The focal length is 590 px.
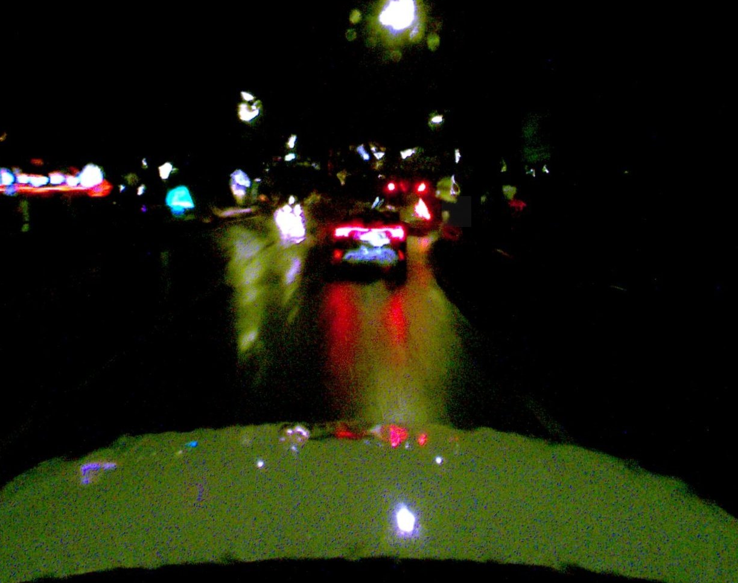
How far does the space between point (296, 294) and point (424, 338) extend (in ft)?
11.9

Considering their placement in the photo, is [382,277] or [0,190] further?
[0,190]

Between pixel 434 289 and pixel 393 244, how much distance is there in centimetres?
186

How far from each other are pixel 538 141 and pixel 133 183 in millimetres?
20340

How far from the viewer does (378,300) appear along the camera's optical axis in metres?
12.6

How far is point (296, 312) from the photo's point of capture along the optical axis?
8429mm

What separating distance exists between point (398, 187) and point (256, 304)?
92.4 ft

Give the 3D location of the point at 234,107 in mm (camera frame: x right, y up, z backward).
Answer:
(-10010, 13465, -41755)

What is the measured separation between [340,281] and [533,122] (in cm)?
522

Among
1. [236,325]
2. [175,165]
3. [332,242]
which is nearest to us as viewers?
[236,325]

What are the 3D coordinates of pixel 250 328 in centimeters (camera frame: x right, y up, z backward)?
(-148, -46, -732)

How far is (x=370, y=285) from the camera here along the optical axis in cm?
1244

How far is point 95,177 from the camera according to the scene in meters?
45.1

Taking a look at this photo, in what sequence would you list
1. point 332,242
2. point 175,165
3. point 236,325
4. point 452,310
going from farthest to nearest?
point 175,165
point 332,242
point 452,310
point 236,325

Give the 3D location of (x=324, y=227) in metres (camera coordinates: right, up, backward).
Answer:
(-0.94, 1.33, -12.44)

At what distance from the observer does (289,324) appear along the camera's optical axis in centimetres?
779

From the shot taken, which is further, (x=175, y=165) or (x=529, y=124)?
(x=175, y=165)

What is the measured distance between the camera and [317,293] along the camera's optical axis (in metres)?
10.4

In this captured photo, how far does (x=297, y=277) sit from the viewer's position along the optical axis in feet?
41.0

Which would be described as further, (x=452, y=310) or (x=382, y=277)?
(x=382, y=277)

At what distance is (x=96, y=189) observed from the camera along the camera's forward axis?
44.3m

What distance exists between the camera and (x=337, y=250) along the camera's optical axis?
12579 mm

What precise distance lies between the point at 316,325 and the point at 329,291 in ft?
10.6
